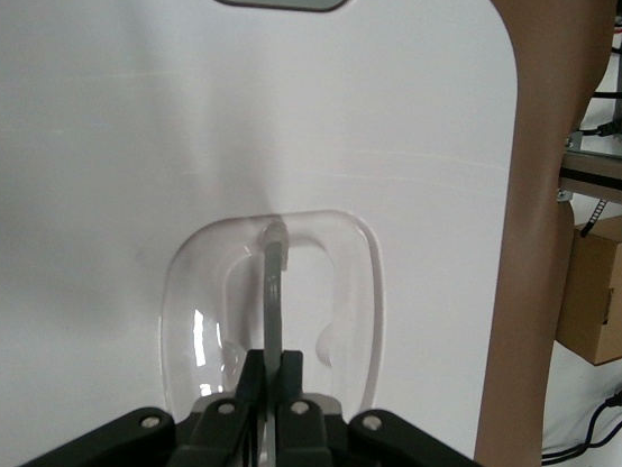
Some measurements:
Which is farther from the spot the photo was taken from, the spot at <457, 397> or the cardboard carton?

cardboard carton

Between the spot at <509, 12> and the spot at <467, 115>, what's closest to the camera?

spot at <467, 115>

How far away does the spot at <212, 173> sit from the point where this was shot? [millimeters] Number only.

168

